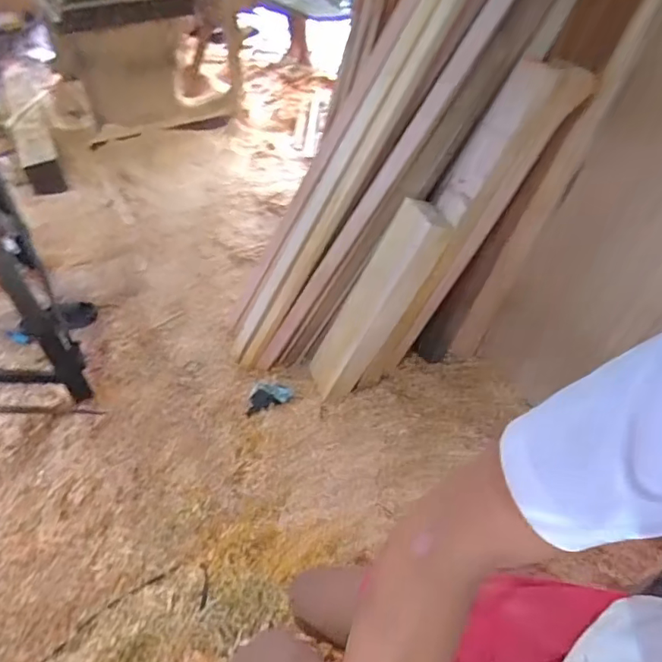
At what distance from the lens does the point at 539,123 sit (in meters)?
1.326

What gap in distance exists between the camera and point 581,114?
4.470 feet

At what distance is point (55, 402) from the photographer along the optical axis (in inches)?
66.93

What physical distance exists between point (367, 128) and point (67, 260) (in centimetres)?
135.4

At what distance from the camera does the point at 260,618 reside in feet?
3.416

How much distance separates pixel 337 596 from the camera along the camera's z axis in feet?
2.430

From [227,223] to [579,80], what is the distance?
5.311ft

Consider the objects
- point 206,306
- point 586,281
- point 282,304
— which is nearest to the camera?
point 586,281

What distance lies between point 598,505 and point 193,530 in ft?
3.873

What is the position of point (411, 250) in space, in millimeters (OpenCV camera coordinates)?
(228, -228, 1441)

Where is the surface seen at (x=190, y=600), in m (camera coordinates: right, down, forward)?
(-0.293, 0.563, 1.069)

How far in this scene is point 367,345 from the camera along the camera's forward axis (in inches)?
66.90

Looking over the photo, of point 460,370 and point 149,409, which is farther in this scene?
point 460,370

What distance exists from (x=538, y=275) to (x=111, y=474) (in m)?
1.337

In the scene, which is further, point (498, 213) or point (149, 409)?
point (149, 409)

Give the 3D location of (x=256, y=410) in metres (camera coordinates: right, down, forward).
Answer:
(-0.233, 0.250, 1.613)

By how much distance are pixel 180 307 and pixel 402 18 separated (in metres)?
1.257

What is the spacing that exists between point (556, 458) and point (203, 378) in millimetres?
1545

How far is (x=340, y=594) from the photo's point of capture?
2.434 ft

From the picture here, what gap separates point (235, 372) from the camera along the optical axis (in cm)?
173.1

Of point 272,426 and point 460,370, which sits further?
point 460,370

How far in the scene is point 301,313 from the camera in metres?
1.808

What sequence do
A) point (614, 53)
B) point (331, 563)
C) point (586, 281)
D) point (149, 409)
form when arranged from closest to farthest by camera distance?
1. point (331, 563)
2. point (614, 53)
3. point (586, 281)
4. point (149, 409)
